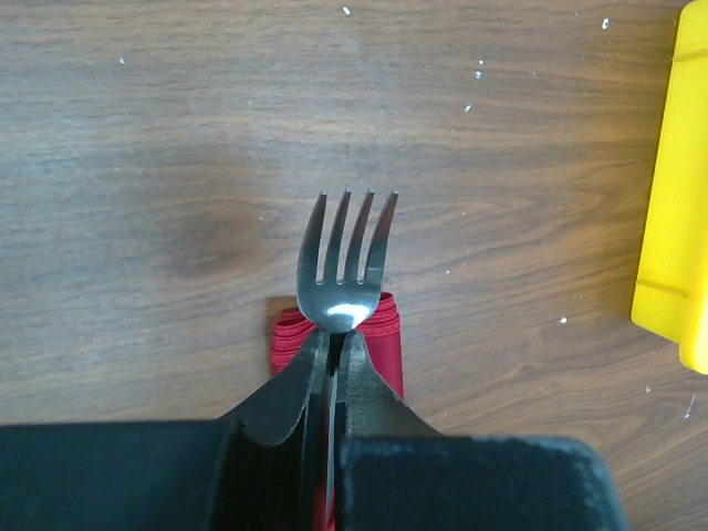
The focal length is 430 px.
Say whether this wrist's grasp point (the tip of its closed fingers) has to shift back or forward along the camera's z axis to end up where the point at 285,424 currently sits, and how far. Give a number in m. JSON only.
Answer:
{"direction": "back", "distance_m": 0.076}

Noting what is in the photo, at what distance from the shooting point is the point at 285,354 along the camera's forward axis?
8.95 inches

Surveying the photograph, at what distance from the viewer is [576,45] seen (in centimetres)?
26.3

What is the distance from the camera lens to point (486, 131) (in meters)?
0.258

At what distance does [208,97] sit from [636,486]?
456mm

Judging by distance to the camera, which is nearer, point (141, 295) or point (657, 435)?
point (141, 295)

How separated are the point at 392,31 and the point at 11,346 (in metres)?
0.249

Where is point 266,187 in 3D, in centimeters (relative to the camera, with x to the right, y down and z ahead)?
(-5.0, -4.3, 22.6)

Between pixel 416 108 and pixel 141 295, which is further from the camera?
pixel 416 108

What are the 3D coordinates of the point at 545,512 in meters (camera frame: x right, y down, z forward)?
(0.013, 0.017, 0.030)

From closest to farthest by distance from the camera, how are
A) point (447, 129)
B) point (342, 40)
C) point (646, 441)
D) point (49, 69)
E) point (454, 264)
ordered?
1. point (49, 69)
2. point (342, 40)
3. point (447, 129)
4. point (454, 264)
5. point (646, 441)

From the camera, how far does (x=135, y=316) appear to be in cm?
22.1

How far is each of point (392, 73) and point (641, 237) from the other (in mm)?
222

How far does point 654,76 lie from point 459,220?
170 millimetres

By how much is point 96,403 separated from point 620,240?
349 mm

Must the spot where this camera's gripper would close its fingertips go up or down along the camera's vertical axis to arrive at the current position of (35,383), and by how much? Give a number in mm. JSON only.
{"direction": "down", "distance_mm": 33}

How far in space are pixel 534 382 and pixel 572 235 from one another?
0.110m

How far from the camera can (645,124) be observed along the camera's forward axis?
0.960ft

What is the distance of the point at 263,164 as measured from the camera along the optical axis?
0.223 meters

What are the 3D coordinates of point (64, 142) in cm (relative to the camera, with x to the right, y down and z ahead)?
(-13.5, -5.8, 19.5)

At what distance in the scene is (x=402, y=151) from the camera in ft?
0.802

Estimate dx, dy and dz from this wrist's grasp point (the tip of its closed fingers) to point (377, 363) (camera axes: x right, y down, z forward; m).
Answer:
(0.018, 0.031, 0.105)

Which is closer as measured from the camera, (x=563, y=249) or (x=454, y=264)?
(x=454, y=264)

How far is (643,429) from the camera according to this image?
0.365 meters

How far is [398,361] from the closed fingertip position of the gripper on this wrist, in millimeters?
117

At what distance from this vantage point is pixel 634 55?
0.278 meters

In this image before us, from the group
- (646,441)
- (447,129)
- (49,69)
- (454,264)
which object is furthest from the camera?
(646,441)
